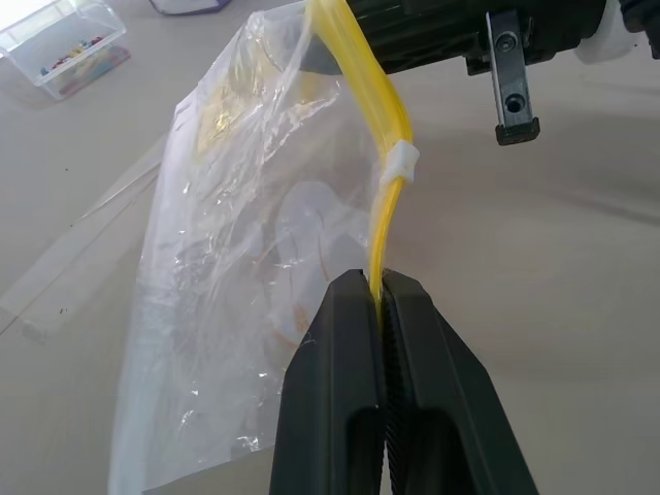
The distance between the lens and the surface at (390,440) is 0.07 m.
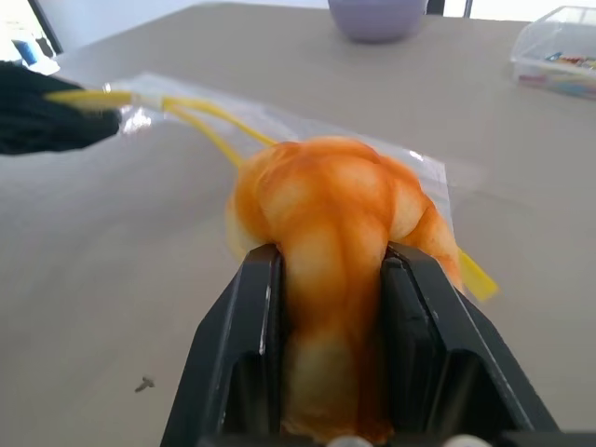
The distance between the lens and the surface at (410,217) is 0.09 m.
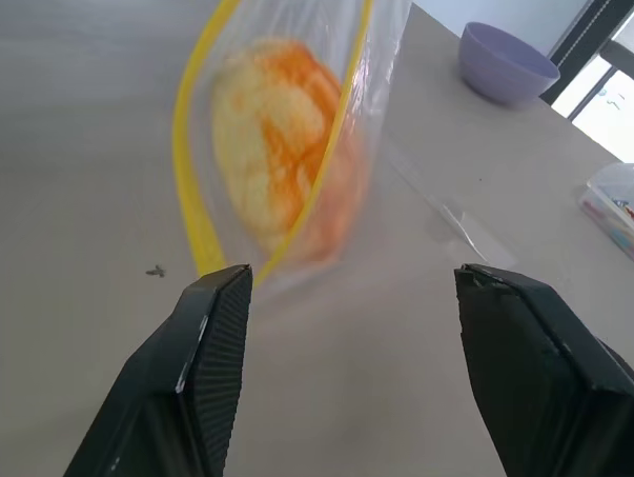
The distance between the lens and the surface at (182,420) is 0.06 m.
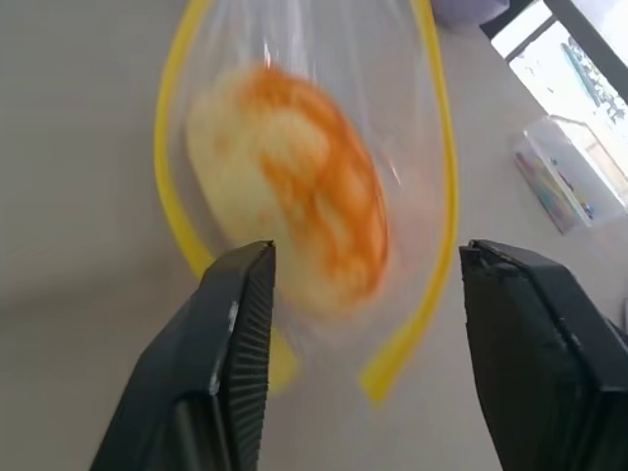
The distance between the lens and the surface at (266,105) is 0.16 m.
